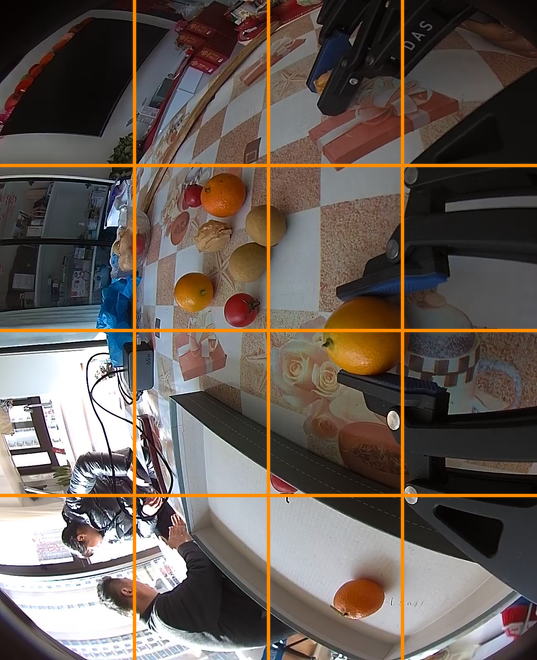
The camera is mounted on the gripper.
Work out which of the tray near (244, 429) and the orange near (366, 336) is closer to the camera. The orange.
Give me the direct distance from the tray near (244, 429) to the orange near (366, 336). 11.7 centimetres.
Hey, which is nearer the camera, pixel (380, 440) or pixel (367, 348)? Pixel (367, 348).
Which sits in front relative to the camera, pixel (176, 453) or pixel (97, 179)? Pixel (176, 453).
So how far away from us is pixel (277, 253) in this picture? 16.2 centimetres.
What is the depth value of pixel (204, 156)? 23.2 centimetres.
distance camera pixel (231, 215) 18.5 centimetres.
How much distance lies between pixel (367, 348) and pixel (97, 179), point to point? 205.4 centimetres.
